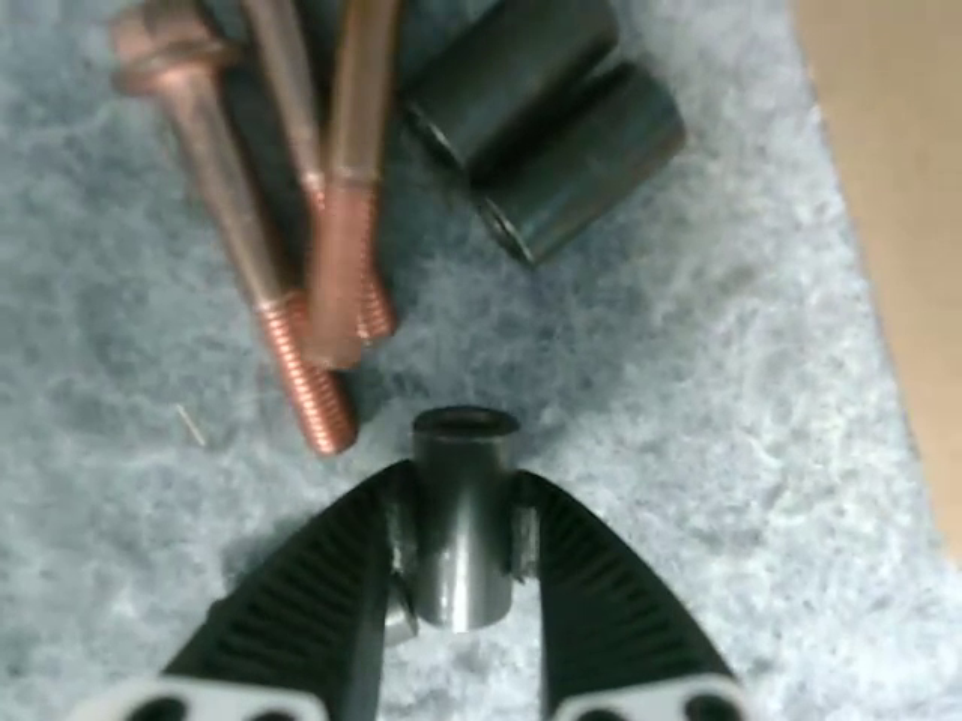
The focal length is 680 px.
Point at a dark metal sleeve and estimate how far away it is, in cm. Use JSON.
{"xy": [462, 443], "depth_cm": 10.8}
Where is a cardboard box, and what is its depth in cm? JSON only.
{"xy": [883, 56], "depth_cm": 10.8}
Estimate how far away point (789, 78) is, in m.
0.127
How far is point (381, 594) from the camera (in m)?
0.104
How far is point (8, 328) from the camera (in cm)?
11.4
